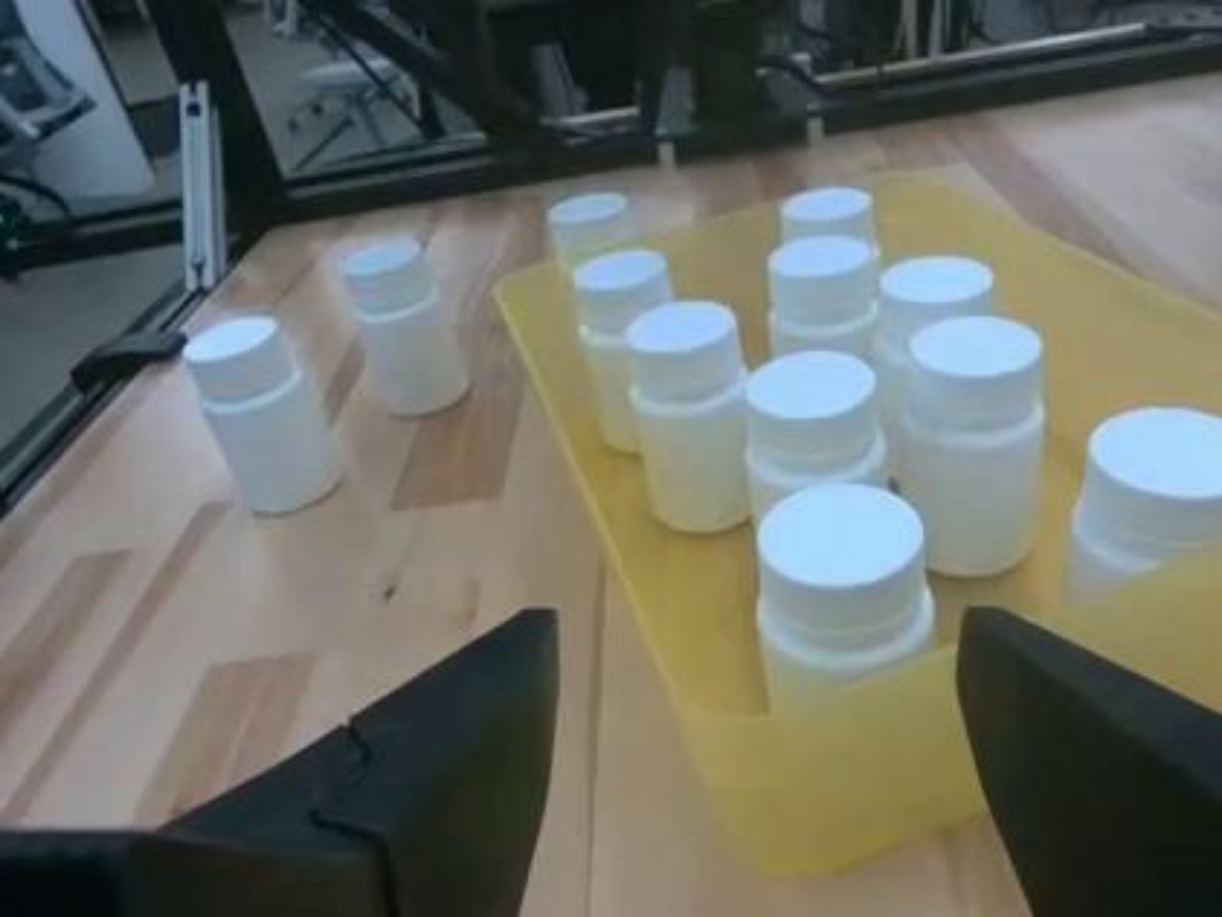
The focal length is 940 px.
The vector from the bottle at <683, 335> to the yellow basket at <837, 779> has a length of 6 inches.
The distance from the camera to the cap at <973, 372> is 10 inches.
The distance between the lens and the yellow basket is 8 inches.
